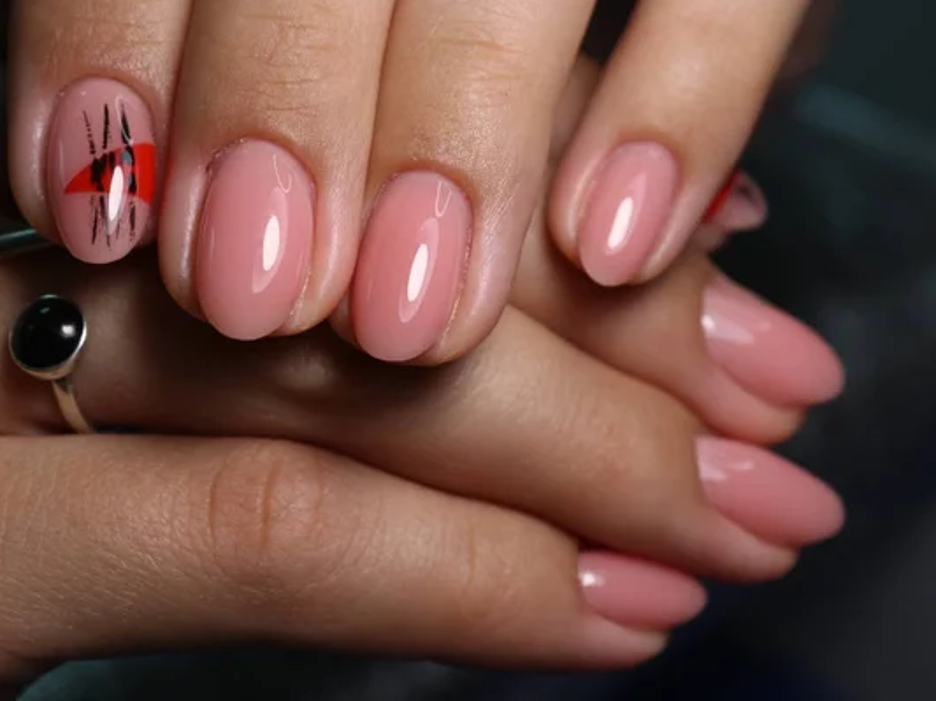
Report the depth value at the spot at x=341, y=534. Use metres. ~0.146 metres
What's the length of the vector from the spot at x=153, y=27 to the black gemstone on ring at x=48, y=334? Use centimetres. ~2.7 centimetres
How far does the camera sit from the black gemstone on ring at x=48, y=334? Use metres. ~0.146 metres
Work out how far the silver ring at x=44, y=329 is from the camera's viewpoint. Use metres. ~0.146 metres
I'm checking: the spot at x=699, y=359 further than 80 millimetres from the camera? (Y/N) Y
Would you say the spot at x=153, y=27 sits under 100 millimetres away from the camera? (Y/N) N
